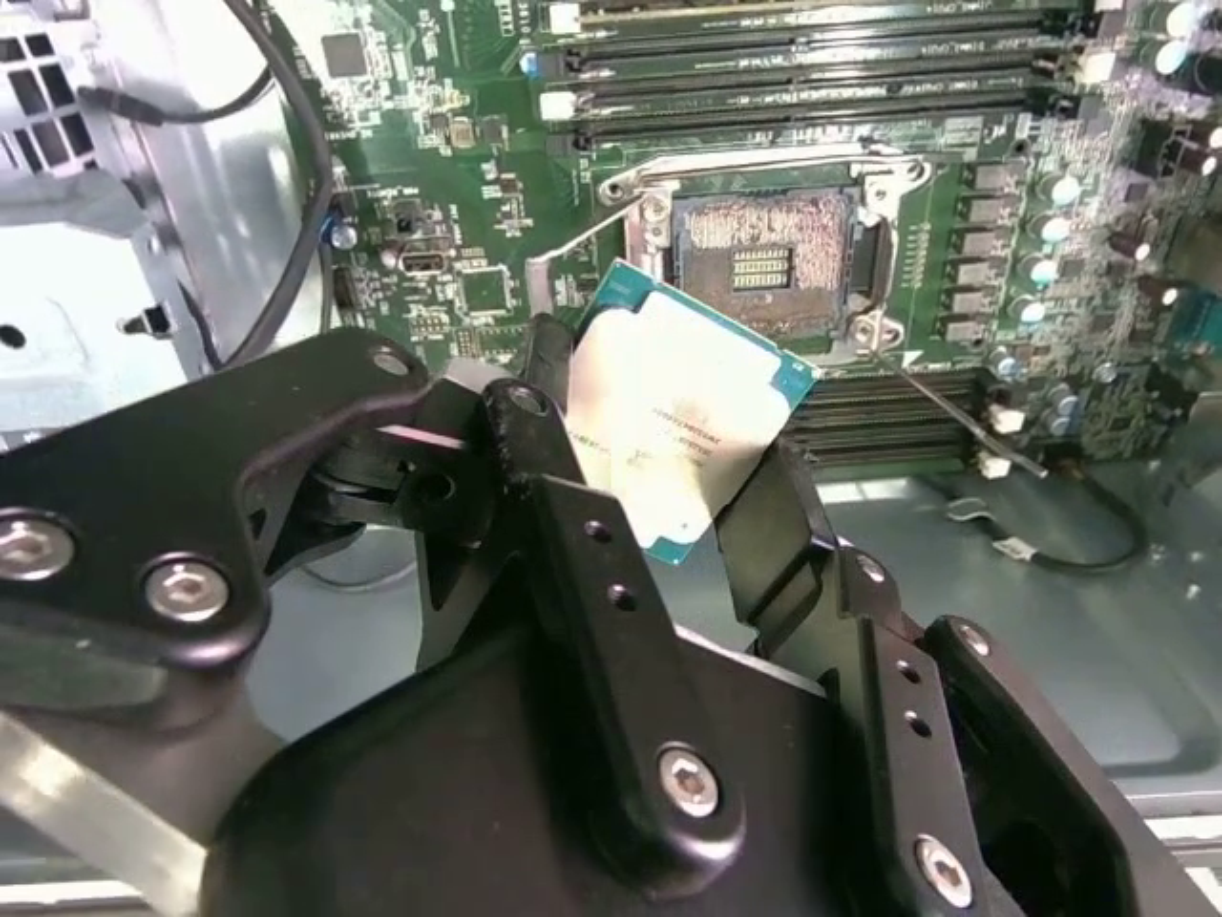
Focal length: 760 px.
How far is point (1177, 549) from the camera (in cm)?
25.2
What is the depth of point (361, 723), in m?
0.064
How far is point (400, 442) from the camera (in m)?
0.103
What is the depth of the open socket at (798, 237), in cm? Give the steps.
Real size ≈ 8.9 cm
Endpoints: (629, 209), (896, 254)
Apparent size = √((896 − 629)² + (254 − 209)²) = 271 px
Distance = focal length × real size ÷ apparent size = 760 × 8.9 ÷ 271 = 25.0 cm
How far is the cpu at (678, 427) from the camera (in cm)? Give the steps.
Real size ≈ 4.2 cm
Endpoints: (570, 359), (751, 473)
Apparent size = √((751 − 570)² + (473 − 359)²) = 214 px
Distance = focal length × real size ÷ apparent size = 760 × 4.2 ÷ 214 = 14.9 cm
